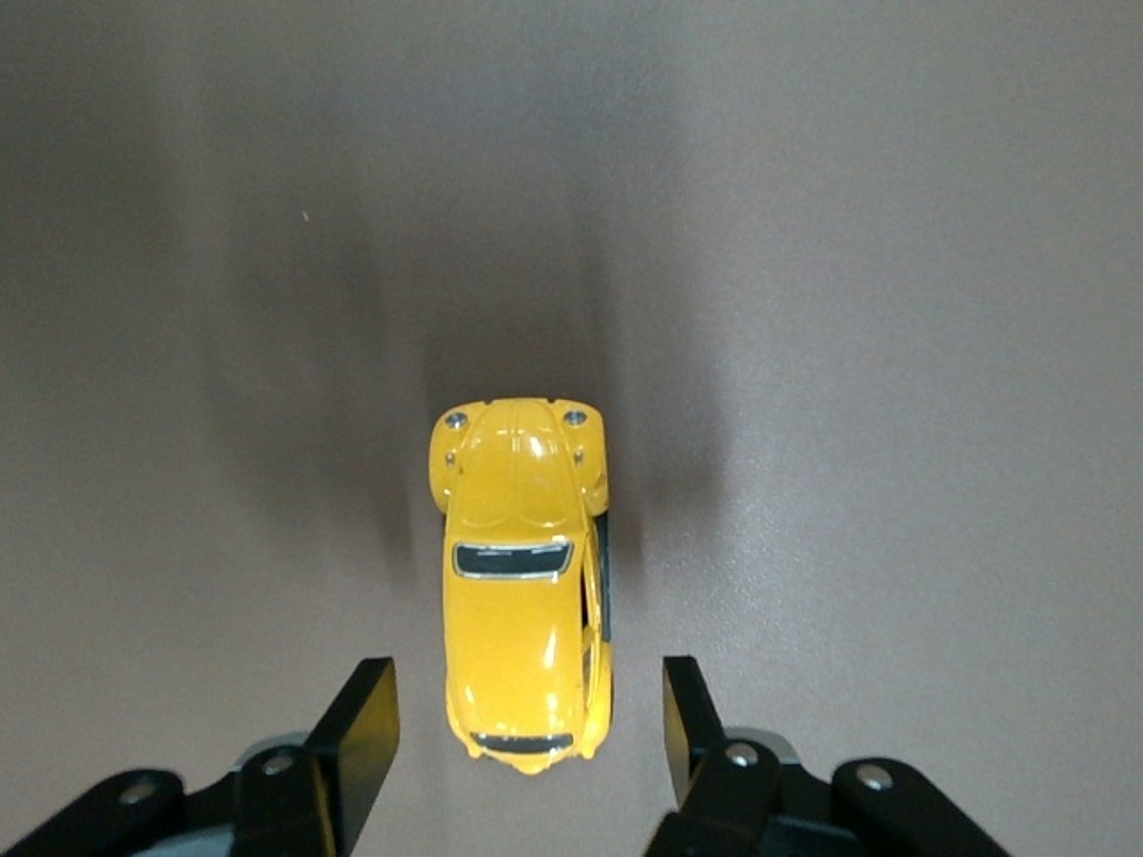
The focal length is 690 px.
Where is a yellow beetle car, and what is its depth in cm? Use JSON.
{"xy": [518, 465], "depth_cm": 16.2}
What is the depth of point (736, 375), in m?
0.191
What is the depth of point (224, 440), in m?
0.202
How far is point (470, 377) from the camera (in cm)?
19.6
